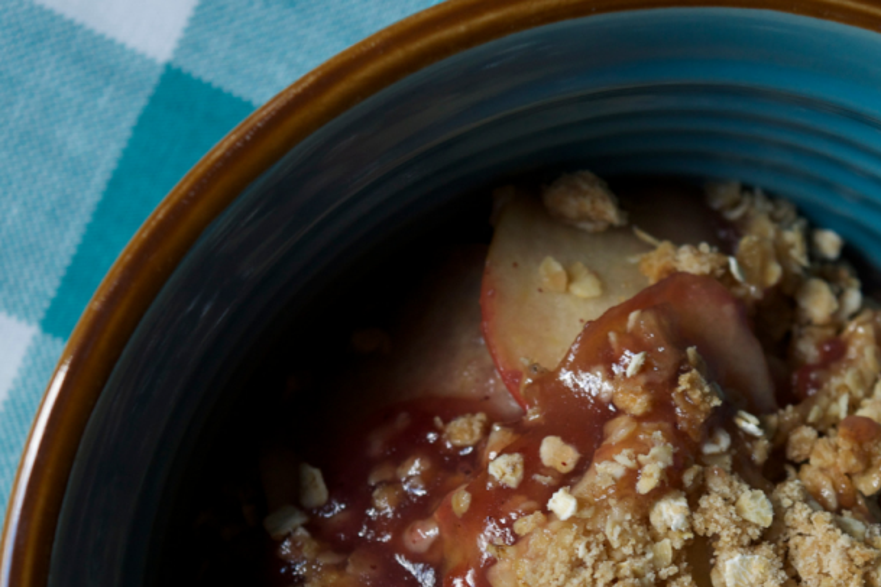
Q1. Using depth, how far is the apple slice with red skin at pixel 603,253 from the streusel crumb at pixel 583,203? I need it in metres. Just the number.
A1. 0.006

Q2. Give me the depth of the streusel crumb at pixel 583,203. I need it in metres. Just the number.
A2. 0.177

